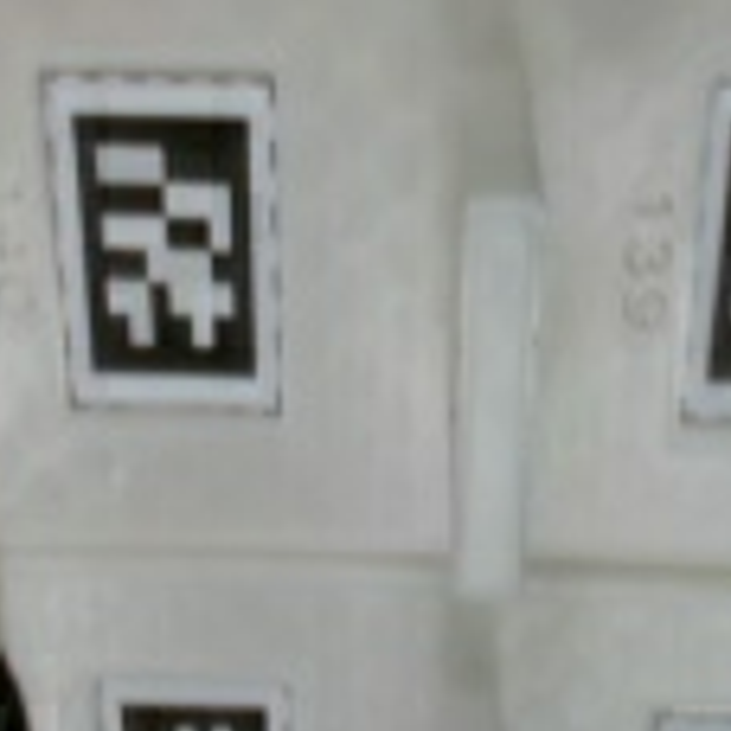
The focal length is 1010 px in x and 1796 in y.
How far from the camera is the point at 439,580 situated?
0.427ft

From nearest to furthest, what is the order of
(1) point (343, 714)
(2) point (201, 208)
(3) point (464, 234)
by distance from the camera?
1. (3) point (464, 234)
2. (2) point (201, 208)
3. (1) point (343, 714)

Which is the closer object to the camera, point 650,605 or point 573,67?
point 573,67

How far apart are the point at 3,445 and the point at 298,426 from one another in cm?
3.6

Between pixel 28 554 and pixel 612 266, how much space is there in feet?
0.247

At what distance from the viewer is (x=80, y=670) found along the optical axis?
0.449 ft

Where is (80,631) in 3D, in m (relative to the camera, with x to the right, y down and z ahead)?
(-0.037, 0.019, 0.135)

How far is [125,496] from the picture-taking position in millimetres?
128

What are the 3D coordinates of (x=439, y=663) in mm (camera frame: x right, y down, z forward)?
(10, 22, 134)

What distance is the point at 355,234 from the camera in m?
0.115

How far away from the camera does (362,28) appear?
10.8 centimetres

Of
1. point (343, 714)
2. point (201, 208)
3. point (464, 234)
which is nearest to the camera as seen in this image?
point (464, 234)

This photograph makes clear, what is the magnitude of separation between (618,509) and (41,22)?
7.5 cm

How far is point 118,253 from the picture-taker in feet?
0.385

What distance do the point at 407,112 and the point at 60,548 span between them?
5.6 centimetres

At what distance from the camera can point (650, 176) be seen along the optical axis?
0.367 feet

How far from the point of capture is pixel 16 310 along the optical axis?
0.394 feet

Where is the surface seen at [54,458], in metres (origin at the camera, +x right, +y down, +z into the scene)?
(-0.038, 0.006, 0.126)

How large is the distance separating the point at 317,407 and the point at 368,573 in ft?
0.051

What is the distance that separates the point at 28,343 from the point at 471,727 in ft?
0.201

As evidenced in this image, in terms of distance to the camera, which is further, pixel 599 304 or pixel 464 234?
pixel 599 304

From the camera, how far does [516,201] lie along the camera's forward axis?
9.4cm
